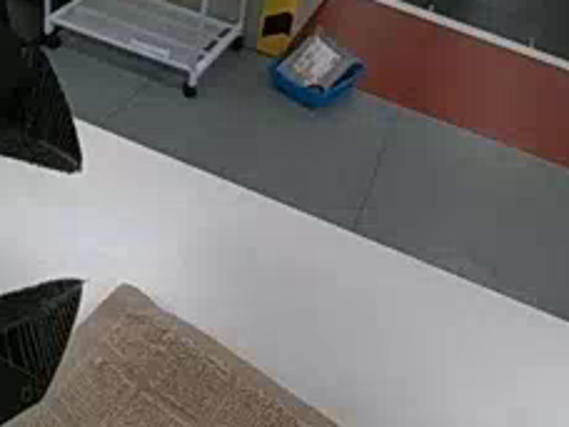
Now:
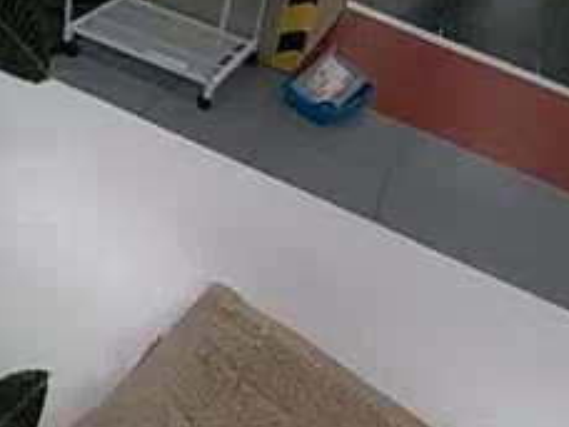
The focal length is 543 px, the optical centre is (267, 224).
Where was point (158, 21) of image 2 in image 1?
[139, 9]
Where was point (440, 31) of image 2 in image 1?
[431, 6]
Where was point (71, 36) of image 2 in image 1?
[51, 27]
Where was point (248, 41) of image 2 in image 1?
[232, 25]
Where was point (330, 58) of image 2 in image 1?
[317, 40]
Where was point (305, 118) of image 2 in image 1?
[294, 102]
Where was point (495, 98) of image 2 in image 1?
[488, 74]
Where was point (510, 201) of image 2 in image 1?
[505, 178]
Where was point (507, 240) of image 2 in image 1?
[503, 220]
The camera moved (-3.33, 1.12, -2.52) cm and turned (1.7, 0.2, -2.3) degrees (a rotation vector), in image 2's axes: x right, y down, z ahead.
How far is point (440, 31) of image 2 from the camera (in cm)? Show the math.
Match in image 1: (431, 6)
Lens distortion: small
With the camera's turn undone = (431, 6) rotated by (-1.7, -0.2, 2.3) degrees = (435, 31)
Disparity in x = 435 − 440 = -5 px, too small to triangulate
Estimated depth ≈ 278.3 cm
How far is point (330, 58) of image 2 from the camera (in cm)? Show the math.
Match in image 1: (317, 40)
Lens distortion: small
With the camera's turn undone = (317, 40) rotated by (-1.7, -0.2, 2.3) degrees = (322, 60)
Disparity in x = 322 − 330 = -8 px, too small to triangulate
Estimated depth ≈ 191.9 cm
